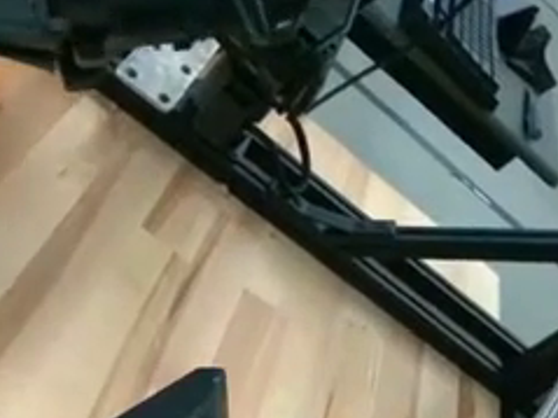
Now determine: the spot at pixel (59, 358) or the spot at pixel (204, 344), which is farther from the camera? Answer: The spot at pixel (204, 344)
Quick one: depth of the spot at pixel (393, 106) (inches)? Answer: 119.1 inches
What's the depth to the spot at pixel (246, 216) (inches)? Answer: 24.3 inches
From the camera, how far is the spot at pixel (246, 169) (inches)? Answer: 24.5 inches
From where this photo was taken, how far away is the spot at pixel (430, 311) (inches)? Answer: 26.1 inches
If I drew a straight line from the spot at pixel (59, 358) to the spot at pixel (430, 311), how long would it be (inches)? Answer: 13.7 inches
